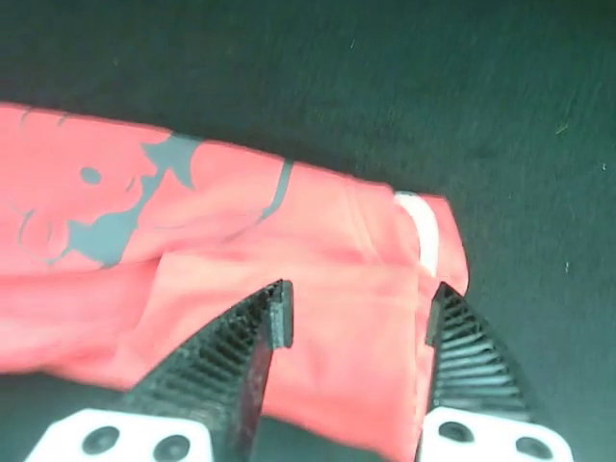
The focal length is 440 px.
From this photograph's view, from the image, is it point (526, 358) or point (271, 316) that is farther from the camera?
point (526, 358)

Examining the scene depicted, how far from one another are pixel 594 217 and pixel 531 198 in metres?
0.036

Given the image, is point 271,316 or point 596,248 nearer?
point 271,316

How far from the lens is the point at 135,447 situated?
0.072 meters

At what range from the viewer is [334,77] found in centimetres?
20.5

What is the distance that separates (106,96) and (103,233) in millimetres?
62

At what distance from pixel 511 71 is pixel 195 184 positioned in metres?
0.159

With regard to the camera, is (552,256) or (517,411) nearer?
(517,411)

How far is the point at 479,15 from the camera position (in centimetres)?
20.6

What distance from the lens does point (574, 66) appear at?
8.38 inches

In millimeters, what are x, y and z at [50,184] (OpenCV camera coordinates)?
(-115, -18, 199)

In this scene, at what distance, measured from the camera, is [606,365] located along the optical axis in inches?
9.37

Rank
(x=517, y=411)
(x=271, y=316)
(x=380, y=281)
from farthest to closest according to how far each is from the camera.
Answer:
(x=380, y=281) → (x=271, y=316) → (x=517, y=411)

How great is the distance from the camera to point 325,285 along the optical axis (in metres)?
0.195

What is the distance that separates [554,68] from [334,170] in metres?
0.117

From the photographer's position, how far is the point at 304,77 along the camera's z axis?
0.204 meters

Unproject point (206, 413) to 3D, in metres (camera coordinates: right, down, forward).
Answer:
(-0.018, 0.036, 0.083)

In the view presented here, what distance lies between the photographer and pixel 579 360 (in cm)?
23.6

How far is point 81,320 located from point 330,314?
117mm

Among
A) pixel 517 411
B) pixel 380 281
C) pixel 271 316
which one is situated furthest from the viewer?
pixel 380 281

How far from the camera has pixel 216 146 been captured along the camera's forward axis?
7.90 inches

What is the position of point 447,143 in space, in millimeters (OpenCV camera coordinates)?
(70, -39, 214)

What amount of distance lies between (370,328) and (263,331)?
9.8 cm
